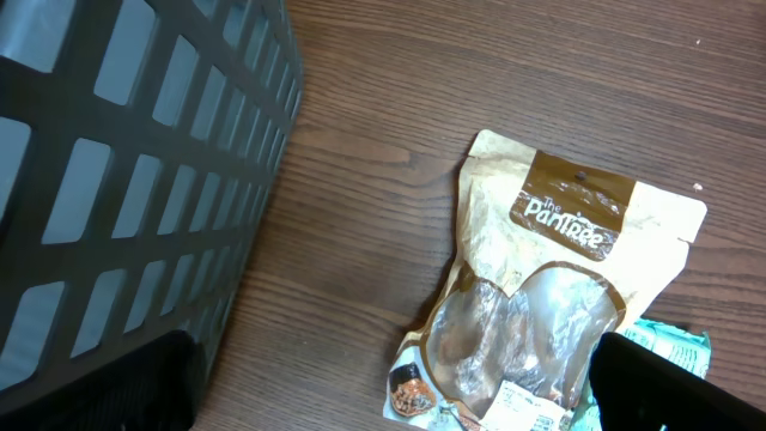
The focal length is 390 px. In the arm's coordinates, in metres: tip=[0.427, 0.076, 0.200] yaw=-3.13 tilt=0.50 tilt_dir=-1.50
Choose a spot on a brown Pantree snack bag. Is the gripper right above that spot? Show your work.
Brown Pantree snack bag: pixel (576, 235)
Where the gripper would land: (391, 272)
Error right in the image ~ 0.125 m
Error up in the image ~ 0.030 m
Image right, in the arm's axes = (cos(yaw), sin(yaw)) = (cos(-3.13), sin(-3.13)) = (-1.000, -0.012)
Image up, in the arm's axes = (-sin(yaw), cos(yaw)) = (0.012, -1.000)
Move = error right * image right + error up * image up = 0.125 * (-1.000, -0.012) + 0.030 * (0.012, -1.000) = (-0.125, -0.032) m
Target = tip + move = (0.427, 0.076) + (-0.125, -0.032) = (0.302, 0.044) m
Length of the move = sqrt((-0.125)**2 + (-0.032)**2) = 0.129 m
Lined up (within 0.02 m)? 0.129 >= 0.02, so no
